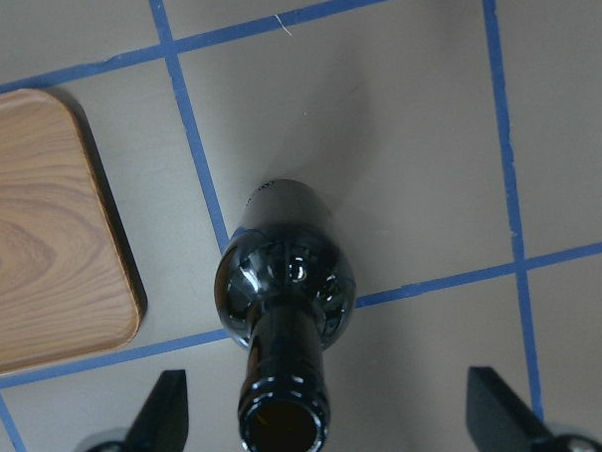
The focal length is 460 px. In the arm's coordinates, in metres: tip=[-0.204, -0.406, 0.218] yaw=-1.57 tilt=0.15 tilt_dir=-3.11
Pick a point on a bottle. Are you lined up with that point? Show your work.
Bottle: at (284, 282)
Where the gripper would land: (323, 379)
Gap right in the picture ≈ -0.014 m
Gap up in the picture ≈ 0.016 m
Picture right, in the arm's axes = (cos(yaw), sin(yaw)) = (cos(-1.57), sin(-1.57)) = (0.001, -1.000)
Picture up, in the arm's axes = (-sin(yaw), cos(yaw)) = (1.000, 0.001)
Move = gap right × picture right + gap up × picture up = -0.014 × (0.001, -1.000) + 0.016 × (1.000, 0.001) = (0.016, 0.014) m
Goal = tip + move = (-0.204, -0.406) + (0.016, 0.014) = (-0.188, -0.392) m
Length of the move = √(0.016² + 0.014²) = 0.021 m
Lined up (within 0.02 m)? 0.021 ≥ 0.02, so no
